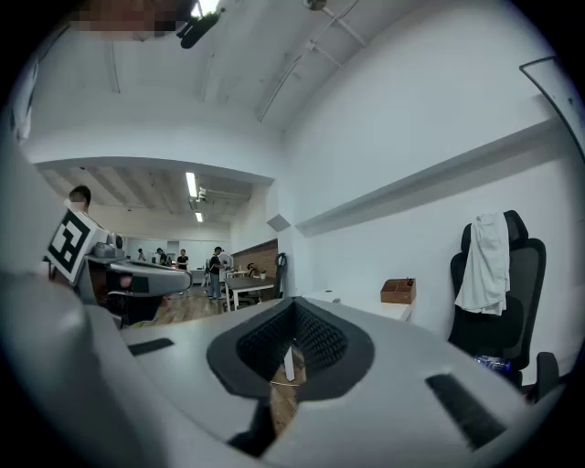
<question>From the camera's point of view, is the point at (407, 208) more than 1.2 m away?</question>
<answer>no</answer>
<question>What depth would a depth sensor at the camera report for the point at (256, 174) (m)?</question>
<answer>1.63 m</answer>
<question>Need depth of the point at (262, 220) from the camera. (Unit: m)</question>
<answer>2.76 m</answer>
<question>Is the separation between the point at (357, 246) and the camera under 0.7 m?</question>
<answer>no</answer>
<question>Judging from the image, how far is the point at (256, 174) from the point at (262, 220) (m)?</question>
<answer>1.25 m</answer>
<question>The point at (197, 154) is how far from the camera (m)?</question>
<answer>1.28 m</answer>
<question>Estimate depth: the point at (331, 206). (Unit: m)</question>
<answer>1.18 m</answer>
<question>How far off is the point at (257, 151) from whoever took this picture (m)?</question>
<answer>1.71 m</answer>
